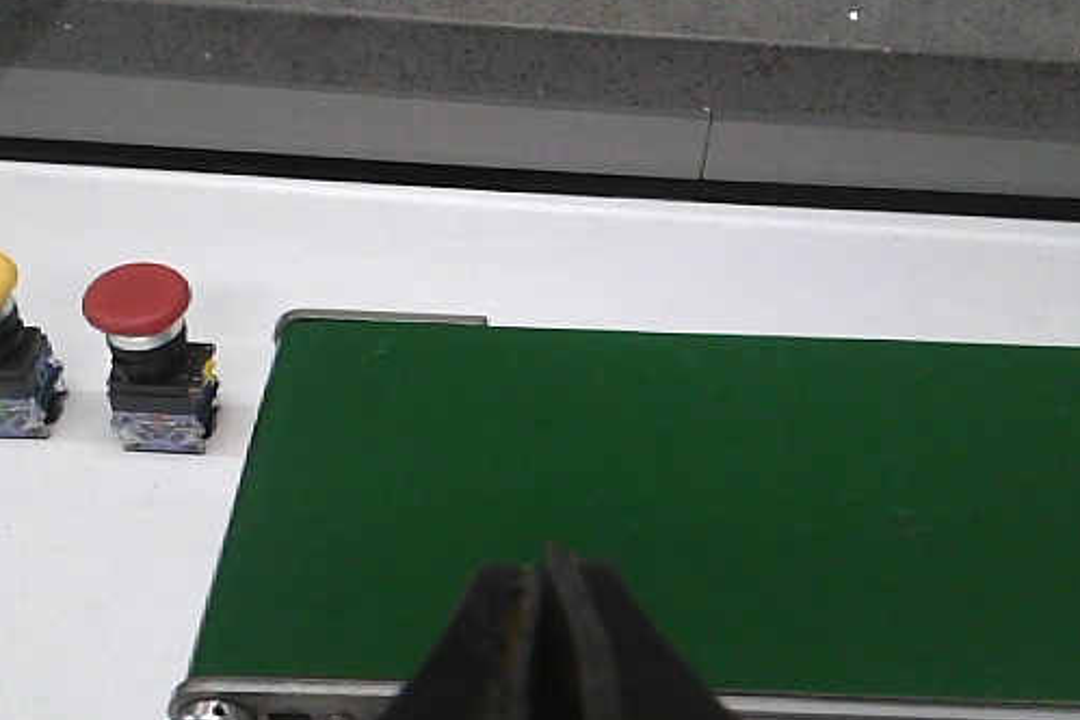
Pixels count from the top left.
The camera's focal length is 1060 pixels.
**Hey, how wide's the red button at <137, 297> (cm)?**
3.8 cm.

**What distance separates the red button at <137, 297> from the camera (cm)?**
39.8 cm.

